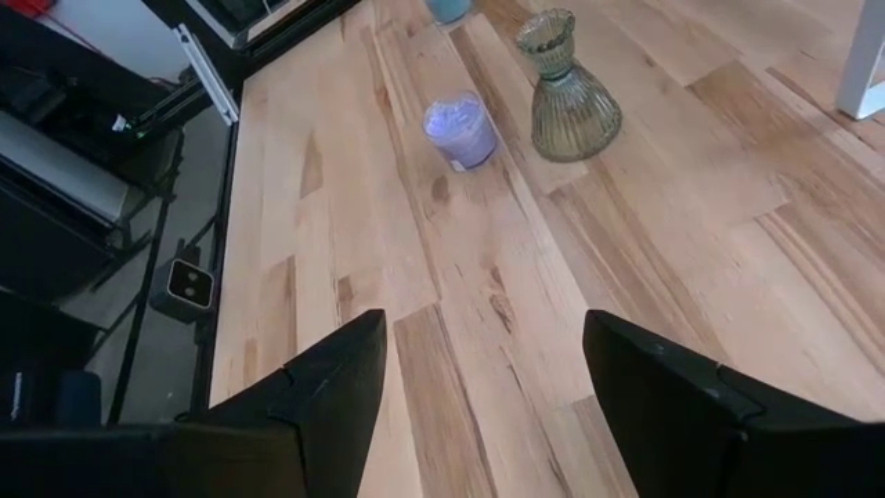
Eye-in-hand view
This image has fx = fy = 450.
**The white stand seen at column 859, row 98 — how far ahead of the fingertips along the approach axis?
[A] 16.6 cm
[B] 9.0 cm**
A

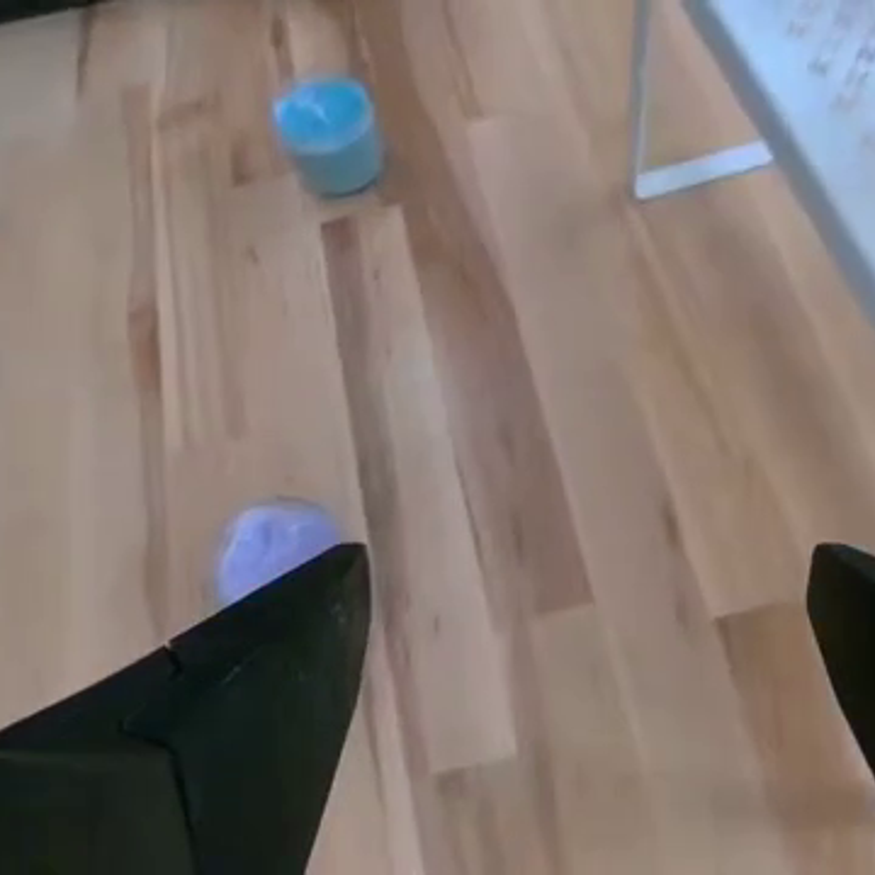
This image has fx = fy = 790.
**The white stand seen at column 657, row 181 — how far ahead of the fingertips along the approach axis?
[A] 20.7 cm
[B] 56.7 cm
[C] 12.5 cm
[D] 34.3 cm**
D

